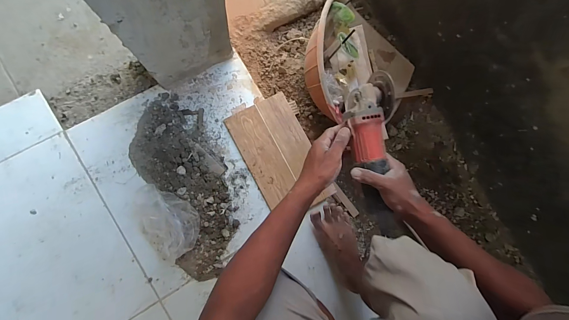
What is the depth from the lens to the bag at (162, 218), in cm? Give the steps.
Edges: (141, 186), (192, 249)
Physical size parallel to the image plane ≈ 19.8 cm
Apparent size = √((192 − 141)² + (249 − 186)²) = 81 px
Focal length ≈ 270 px
Depth = focal length × physical size ÷ apparent size = 270 × 19.8 ÷ 81 = 66.0 cm
